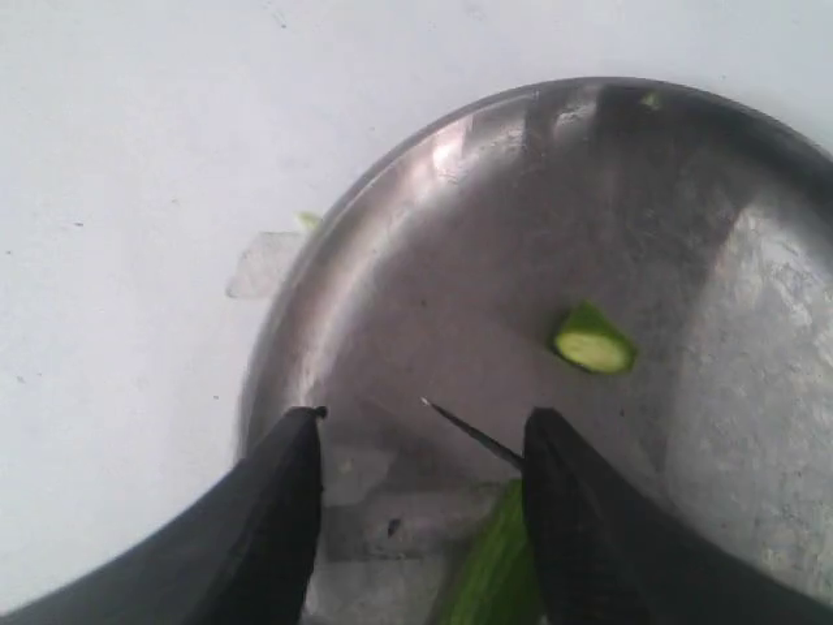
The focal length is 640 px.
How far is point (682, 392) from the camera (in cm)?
21.0
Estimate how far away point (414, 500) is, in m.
0.188
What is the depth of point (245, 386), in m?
0.179
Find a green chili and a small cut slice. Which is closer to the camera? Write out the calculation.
Green chili: at (501, 573), depth ≈ 16.7 cm
Small cut slice: at (592, 343), depth ≈ 19.0 cm
Compare the depths: 16.7 < 19.0
Answer: green chili
